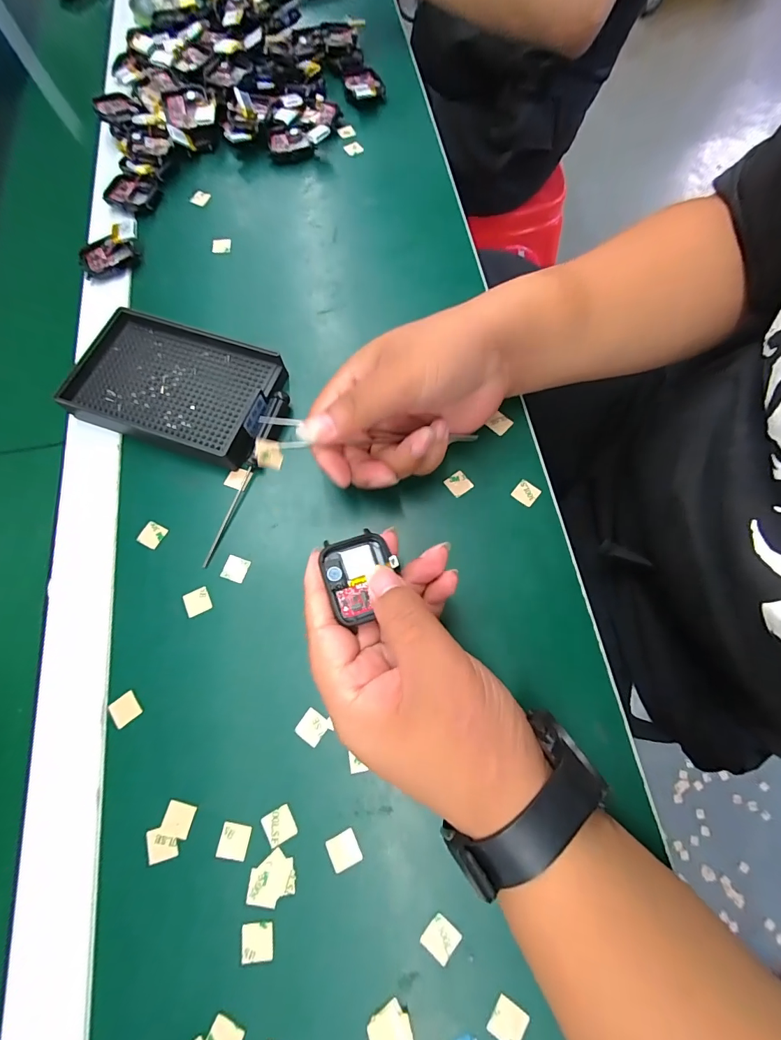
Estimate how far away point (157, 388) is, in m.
0.28
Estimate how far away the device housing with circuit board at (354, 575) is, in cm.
20.7
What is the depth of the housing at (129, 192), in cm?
37.3
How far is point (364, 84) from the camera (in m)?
0.41
